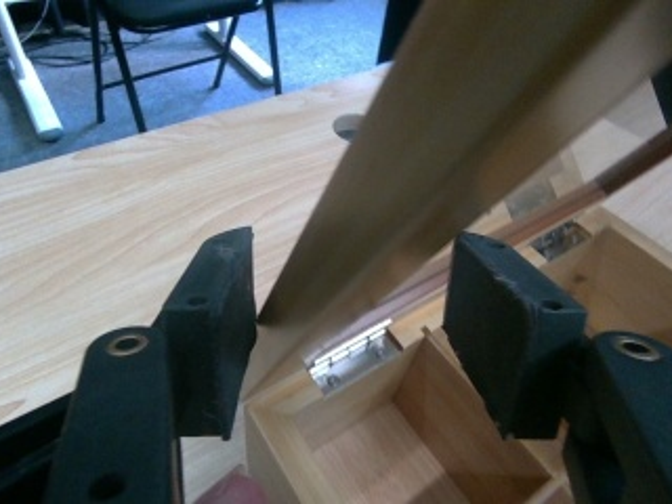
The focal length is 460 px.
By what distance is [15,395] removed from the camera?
223 millimetres

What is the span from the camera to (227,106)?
152.7cm

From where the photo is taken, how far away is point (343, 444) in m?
0.224

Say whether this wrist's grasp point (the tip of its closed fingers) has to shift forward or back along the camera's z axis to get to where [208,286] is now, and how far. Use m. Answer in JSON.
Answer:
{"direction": "back", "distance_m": 0.035}

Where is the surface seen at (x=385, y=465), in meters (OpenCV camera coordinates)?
(0.023, 0.103, 0.221)

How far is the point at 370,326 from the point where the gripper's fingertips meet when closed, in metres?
0.082

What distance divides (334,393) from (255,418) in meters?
0.032

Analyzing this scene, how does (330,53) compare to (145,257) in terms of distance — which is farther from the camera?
(330,53)

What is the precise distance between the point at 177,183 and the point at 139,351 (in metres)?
0.305

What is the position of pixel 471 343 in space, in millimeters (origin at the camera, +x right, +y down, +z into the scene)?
(27, 19, 94)

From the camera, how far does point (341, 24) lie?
6.787 feet

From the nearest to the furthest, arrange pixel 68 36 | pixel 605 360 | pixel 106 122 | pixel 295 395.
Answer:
pixel 605 360 → pixel 295 395 → pixel 106 122 → pixel 68 36

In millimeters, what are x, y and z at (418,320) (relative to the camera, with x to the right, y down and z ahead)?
(35, 29, 197)

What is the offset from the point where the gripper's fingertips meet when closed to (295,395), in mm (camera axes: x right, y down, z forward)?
(-18, 45, 53)

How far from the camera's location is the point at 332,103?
45.4 centimetres

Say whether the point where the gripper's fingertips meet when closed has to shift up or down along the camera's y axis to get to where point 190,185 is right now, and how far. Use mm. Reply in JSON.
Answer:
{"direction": "up", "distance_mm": 59}

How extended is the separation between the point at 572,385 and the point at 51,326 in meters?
0.269

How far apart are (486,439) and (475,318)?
0.379 feet

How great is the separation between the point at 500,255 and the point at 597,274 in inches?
8.45

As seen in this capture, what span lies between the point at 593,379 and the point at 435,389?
13.8 cm

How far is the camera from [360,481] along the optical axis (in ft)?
0.701

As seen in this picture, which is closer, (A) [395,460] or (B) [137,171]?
(A) [395,460]

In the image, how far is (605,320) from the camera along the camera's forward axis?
10.96 inches

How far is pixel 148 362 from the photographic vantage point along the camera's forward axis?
6.3 cm

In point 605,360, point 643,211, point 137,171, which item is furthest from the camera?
point 643,211

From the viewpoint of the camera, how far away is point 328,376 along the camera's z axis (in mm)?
176
